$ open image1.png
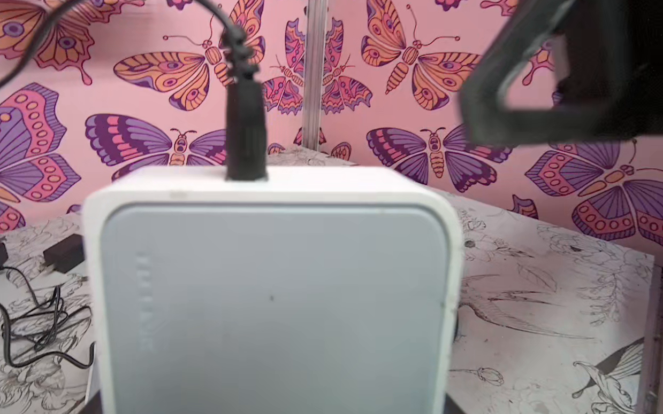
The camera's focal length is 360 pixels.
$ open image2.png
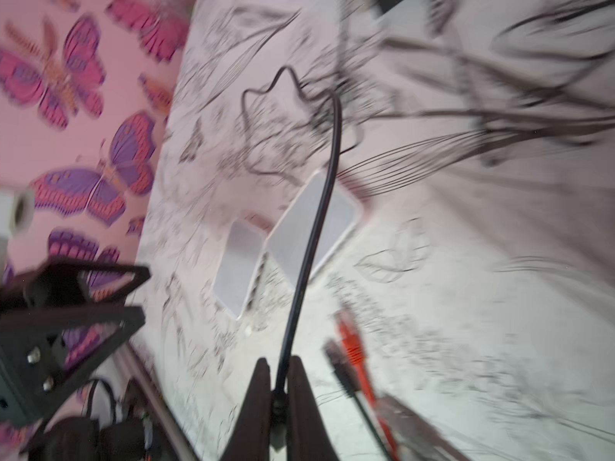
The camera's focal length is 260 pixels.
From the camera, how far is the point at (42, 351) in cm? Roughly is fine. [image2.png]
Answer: 15
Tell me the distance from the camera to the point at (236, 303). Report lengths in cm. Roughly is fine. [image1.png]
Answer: 7
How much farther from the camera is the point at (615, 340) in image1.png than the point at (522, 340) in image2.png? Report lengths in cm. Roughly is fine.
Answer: 27
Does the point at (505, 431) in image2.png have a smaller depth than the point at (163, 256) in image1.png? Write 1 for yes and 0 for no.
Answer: 0
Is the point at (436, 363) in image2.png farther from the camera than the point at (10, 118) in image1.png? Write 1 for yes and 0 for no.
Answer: 0
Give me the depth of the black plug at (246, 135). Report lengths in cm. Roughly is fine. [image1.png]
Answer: 6
